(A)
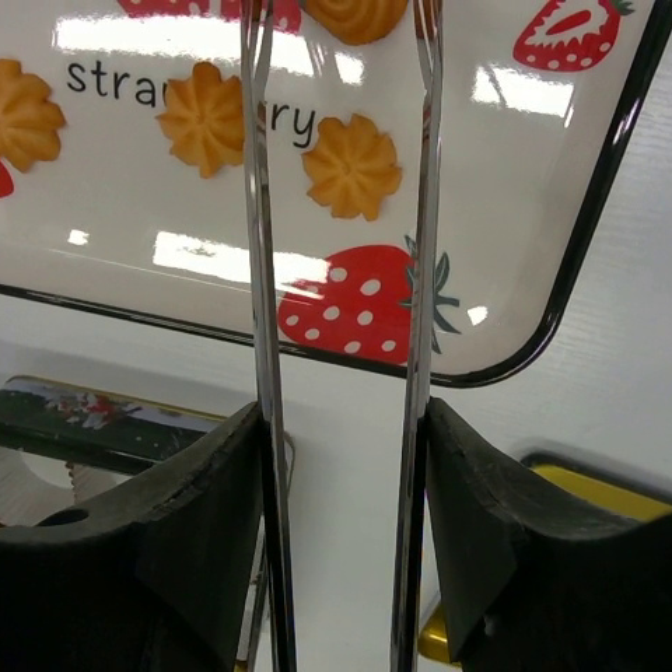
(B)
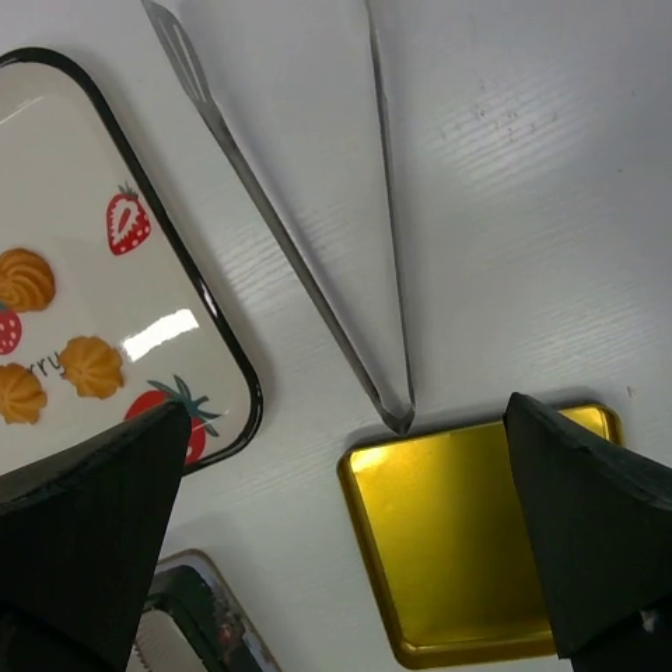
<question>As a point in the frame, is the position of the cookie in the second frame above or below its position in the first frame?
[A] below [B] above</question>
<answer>A</answer>
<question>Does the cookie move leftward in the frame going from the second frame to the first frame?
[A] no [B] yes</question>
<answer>A</answer>
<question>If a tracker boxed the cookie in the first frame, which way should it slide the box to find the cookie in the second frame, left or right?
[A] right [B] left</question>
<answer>B</answer>
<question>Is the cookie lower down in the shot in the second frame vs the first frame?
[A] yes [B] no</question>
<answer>A</answer>
